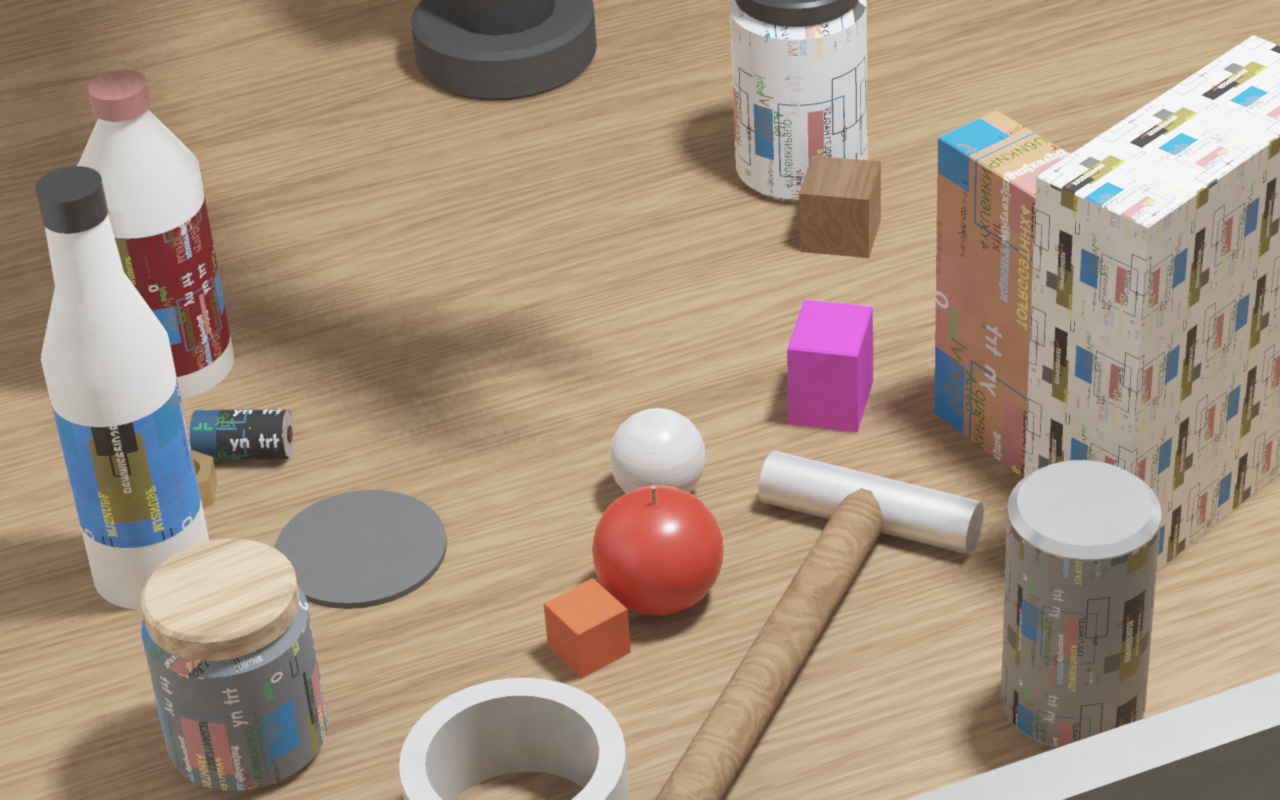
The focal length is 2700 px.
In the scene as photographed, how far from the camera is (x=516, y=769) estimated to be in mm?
1232

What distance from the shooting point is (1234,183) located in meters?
1.209

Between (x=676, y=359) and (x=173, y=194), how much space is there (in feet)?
0.934

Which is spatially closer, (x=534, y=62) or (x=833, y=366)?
(x=833, y=366)

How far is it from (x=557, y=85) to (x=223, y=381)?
0.339 m

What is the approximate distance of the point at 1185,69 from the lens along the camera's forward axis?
168.4 cm

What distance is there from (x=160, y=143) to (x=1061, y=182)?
0.481 metres

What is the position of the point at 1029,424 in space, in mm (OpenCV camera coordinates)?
(186, 12, 1290)

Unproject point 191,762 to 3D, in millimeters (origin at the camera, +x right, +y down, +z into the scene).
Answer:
(-203, 164, 1223)

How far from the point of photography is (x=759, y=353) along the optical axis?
1475 mm

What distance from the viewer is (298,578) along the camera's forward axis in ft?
4.404

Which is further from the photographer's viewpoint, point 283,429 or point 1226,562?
point 283,429

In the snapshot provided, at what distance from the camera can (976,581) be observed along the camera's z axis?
1318 millimetres

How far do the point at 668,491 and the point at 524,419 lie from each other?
0.166 m

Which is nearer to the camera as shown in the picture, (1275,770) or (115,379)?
(1275,770)

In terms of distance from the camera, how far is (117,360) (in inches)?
49.24

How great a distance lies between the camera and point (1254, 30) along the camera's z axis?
171.7cm
